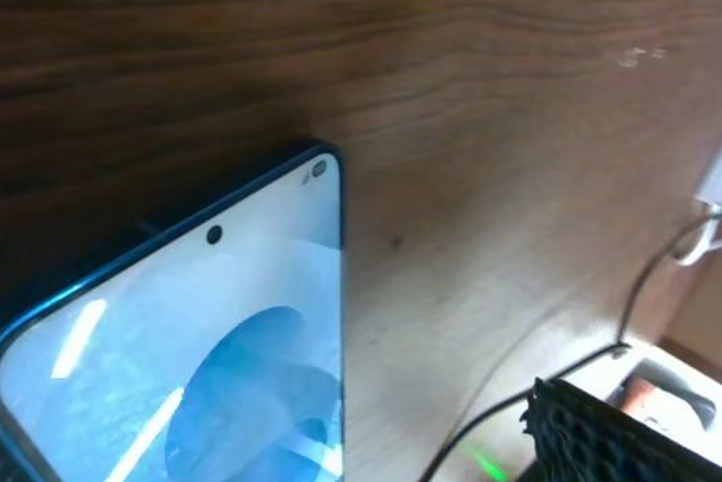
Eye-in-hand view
the phone at (156, 377) offset above or below gripper aim (wrist camera) (meters; use signs: + is down)	-0.007
the phone at (156, 377) camera distance (meters)	0.091
gripper lateral delta to the phone at (156, 377) (meters; positive means right)	-0.034
